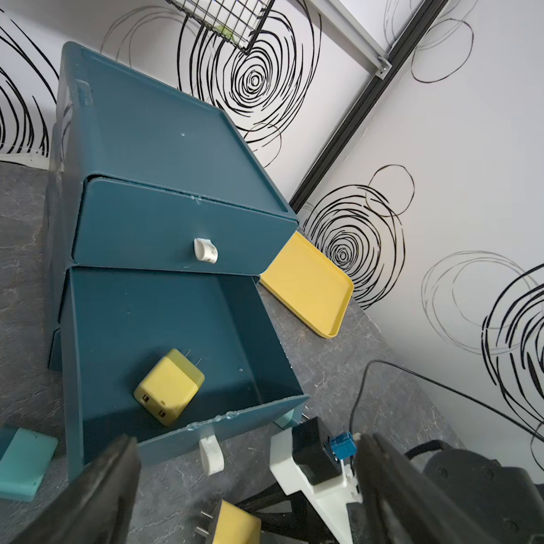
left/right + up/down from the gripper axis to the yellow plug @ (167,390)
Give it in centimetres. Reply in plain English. Aligning the claw with the yellow plug @ (167,390) in the gripper frame takes 6.6 cm left and 10.4 cm down.
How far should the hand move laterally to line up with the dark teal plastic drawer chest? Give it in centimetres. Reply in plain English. Lining my fingers up with the dark teal plastic drawer chest takes a sideways move of 6.2 cm left.
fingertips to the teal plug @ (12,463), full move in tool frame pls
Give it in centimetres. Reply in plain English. For the tool tip to get to the teal plug @ (12,463), move it 17.8 cm left, 13.6 cm down and 8.4 cm forward.
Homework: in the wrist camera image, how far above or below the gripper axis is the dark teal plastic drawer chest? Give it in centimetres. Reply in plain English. In the gripper's frame, the dark teal plastic drawer chest's up/down displacement from the approach line is 4.7 cm up.
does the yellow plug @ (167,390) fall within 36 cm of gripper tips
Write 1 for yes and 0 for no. 1
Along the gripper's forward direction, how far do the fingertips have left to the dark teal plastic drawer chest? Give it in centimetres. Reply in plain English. The forward distance from the fingertips along the gripper's pointing direction to the dark teal plastic drawer chest is 15.6 cm.
